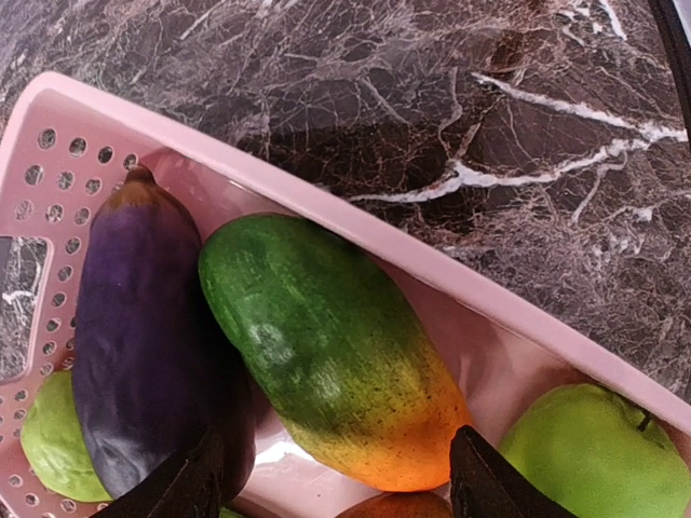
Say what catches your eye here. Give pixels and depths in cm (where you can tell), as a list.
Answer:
- purple eggplant [135,345]: 10.6 cm
- green apple [594,454]: 7.8 cm
- pink basket [432,281]
- green-and-orange mango [336,357]: 10.0 cm

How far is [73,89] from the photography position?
0.088 m

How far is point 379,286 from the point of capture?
10.8 cm

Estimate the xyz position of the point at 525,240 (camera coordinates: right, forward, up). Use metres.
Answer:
(0.078, 0.140, 0.008)

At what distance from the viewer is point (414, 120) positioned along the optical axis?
5.79 inches

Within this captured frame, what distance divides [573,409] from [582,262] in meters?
0.068

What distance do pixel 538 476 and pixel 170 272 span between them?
5.41 inches

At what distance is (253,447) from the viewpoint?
4.91 inches

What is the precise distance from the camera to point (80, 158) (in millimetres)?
123

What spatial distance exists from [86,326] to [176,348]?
37 mm

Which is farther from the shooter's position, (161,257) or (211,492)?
(161,257)

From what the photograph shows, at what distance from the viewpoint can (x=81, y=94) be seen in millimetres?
87

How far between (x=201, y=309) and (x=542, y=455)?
0.122 metres

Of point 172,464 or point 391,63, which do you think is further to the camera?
point 391,63

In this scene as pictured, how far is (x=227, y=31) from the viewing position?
6.41 inches

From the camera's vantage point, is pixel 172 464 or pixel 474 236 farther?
pixel 474 236

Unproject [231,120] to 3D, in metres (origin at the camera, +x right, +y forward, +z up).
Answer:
(-0.050, 0.164, 0.067)

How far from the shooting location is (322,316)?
10.1cm
